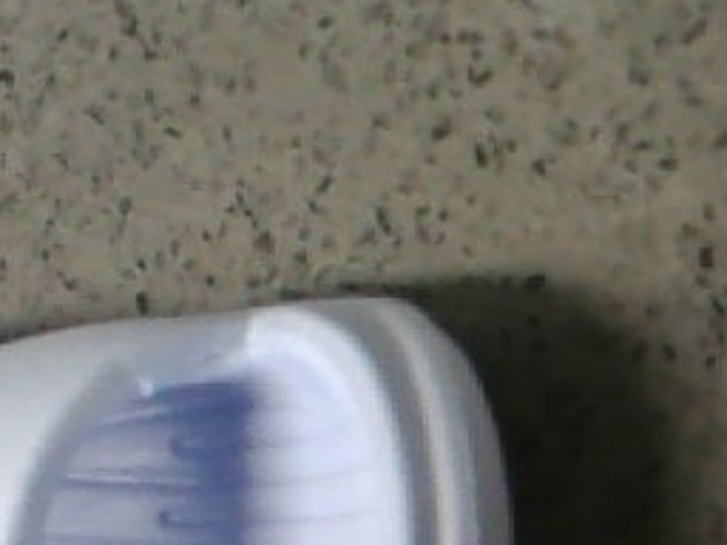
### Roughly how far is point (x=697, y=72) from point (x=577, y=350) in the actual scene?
0.034m.

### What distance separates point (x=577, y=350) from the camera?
0.158m.

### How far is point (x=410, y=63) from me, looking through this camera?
0.183m.

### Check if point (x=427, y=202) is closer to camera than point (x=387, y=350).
No.

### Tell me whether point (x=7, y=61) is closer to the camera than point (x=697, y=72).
No.

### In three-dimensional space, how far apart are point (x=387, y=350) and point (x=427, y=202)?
0.041m.

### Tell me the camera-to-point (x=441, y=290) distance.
0.173m.

